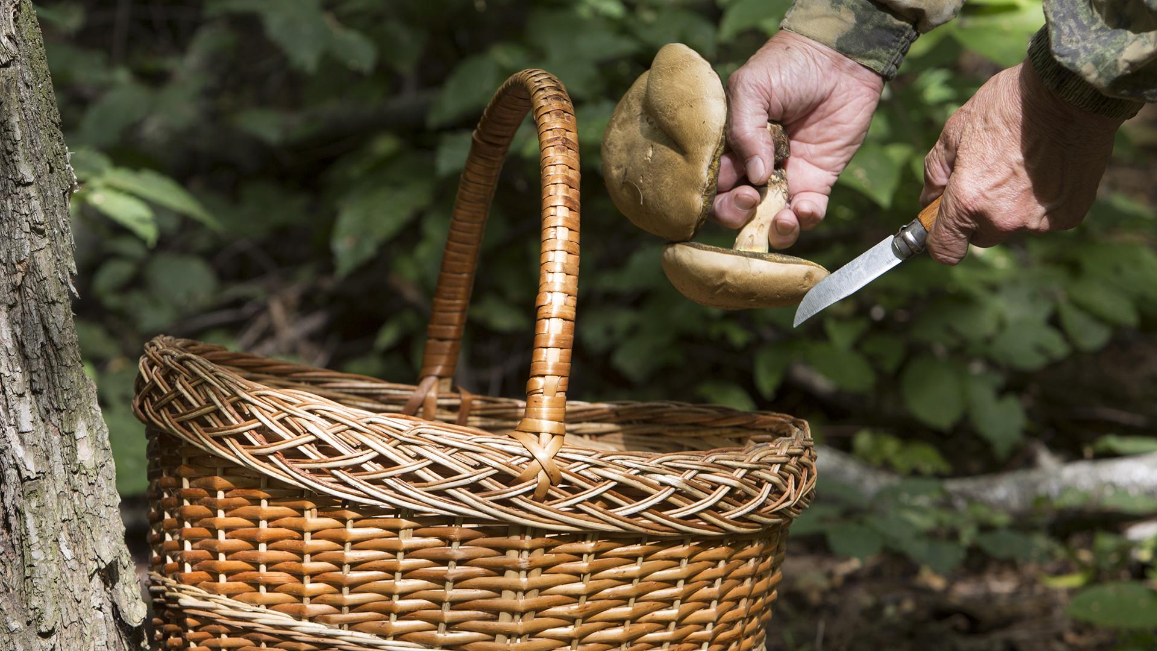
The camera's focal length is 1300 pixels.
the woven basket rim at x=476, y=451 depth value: 29.6 inches
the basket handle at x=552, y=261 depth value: 30.8 inches
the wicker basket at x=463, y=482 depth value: 29.2 inches
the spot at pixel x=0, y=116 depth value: 29.7 inches
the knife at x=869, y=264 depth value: 31.3 inches
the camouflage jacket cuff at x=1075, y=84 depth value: 30.3 inches
